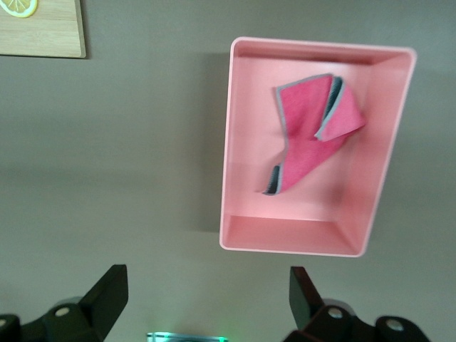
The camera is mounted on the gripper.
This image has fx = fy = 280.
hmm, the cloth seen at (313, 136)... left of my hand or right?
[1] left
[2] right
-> 2
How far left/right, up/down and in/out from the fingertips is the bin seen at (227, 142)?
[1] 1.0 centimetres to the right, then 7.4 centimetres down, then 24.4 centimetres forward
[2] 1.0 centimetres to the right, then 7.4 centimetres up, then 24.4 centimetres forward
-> 2
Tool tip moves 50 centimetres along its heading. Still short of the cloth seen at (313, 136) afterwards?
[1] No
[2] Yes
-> 1
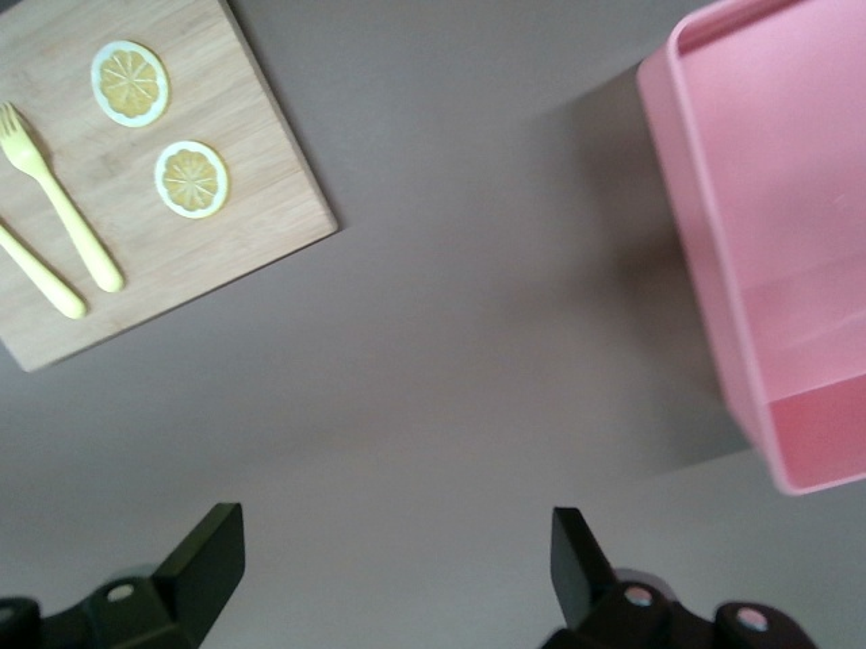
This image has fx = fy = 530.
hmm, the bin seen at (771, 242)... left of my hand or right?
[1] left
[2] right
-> 2
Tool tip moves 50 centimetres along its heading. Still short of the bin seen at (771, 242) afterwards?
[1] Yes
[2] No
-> 2
